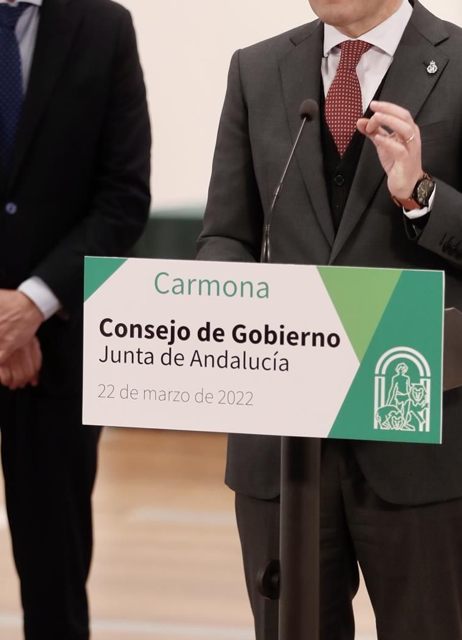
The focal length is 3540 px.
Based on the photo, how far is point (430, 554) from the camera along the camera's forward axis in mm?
4794

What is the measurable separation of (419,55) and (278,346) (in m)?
0.86

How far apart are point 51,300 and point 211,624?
143 inches

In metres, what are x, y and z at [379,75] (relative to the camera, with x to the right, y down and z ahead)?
(0.20, -0.33, 4.84)

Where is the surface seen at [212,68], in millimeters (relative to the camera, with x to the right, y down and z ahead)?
(-125, -1665, 23493)

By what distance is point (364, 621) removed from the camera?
982 centimetres

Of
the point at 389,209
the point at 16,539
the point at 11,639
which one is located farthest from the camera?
the point at 11,639

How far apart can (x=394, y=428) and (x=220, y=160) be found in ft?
3.74

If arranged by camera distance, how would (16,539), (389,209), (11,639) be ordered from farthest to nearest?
(11,639) > (16,539) > (389,209)

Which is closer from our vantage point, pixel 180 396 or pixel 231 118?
pixel 180 396

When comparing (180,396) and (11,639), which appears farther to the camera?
(11,639)

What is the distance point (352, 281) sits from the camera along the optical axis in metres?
3.95

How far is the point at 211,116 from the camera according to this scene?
76.8 ft

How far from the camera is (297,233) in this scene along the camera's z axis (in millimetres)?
4780

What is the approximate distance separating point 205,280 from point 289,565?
1.37 ft

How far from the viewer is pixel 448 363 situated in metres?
4.07

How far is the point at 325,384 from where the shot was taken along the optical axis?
3.99 meters

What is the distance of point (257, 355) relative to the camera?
4.03 metres

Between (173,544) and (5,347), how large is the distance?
18.6 feet

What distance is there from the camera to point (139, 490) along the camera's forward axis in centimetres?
1344

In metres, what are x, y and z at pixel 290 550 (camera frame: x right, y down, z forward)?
(0.07, 0.28, 4.26)

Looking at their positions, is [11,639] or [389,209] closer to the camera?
[389,209]

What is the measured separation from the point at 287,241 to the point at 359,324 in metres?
0.86
